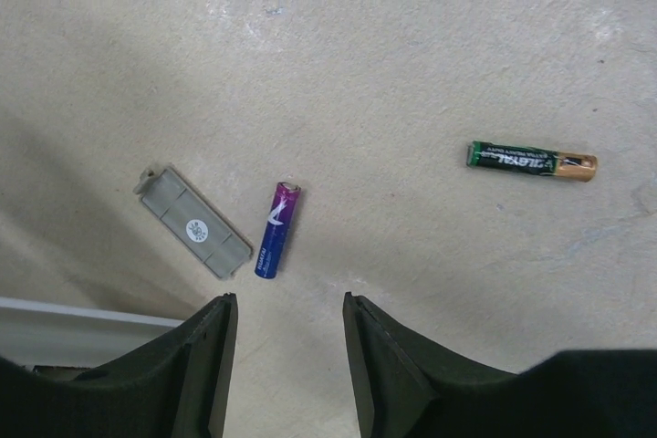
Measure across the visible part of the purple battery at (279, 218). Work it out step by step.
Actual span ≈ 4.3 cm
Edge pixels: (263, 278), (290, 184)
Span in the image = √((290 - 263)² + (278 - 184)²) = 98 px
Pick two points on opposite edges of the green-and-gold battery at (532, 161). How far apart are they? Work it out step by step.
Actual span ≈ 4.4 cm
Edge pixels: (467, 153), (596, 169)
Span in the image = √((596 - 467)² + (169 - 153)²) = 130 px
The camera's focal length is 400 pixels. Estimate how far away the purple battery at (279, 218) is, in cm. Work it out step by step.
Depth = focal length · actual span / span in the image = 400 · 4.3 / 98 = 17.6 cm
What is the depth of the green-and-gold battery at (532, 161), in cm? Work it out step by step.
Depth = focal length · actual span / span in the image = 400 · 4.4 / 130 = 13.5 cm
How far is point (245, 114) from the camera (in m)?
0.167
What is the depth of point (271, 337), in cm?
19.6
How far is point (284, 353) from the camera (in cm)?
19.8
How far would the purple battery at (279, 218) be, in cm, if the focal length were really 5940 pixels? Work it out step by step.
Depth = focal length · actual span / span in the image = 5940 · 4.3 / 98 = 260.6 cm
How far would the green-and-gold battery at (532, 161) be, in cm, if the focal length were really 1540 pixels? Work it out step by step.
Depth = focal length · actual span / span in the image = 1540 · 4.4 / 130 = 52.1 cm
